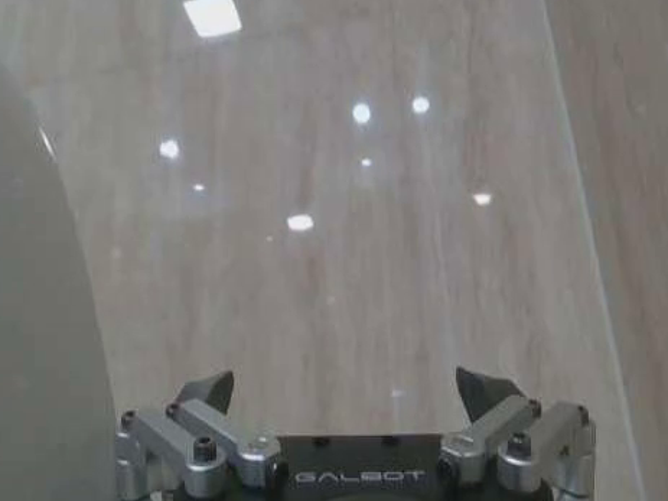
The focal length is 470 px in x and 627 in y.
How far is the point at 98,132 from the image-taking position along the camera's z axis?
2.099ft

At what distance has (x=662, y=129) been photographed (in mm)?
371

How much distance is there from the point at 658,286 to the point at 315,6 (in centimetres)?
46.9

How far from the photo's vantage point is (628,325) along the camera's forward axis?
450 millimetres

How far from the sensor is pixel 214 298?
0.567 metres

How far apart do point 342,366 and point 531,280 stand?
0.220 metres

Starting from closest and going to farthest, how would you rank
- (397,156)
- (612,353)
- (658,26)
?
(658,26) < (612,353) < (397,156)

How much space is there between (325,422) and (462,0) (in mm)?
429

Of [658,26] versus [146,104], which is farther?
[146,104]

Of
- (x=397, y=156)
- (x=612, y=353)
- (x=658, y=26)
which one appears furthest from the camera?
(x=397, y=156)

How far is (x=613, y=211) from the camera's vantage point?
0.463 m

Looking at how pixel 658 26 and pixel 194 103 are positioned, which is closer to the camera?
pixel 658 26

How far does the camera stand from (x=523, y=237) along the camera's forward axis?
52.4cm

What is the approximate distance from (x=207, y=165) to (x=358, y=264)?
0.733 feet

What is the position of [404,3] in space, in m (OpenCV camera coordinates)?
(0.093, -0.243, 0.610)

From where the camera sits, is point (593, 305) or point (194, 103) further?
point (194, 103)

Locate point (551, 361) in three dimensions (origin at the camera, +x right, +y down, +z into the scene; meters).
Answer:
(0.229, 0.088, 0.493)

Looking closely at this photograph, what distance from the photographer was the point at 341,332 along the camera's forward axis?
1.778ft

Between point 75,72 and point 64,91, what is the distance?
0.086 feet

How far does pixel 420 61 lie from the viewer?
1.935 ft

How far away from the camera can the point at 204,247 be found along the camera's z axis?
583 mm

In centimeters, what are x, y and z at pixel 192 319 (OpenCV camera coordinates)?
(-17.1, 6.3, 56.5)

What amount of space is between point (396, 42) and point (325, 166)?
15.4 centimetres
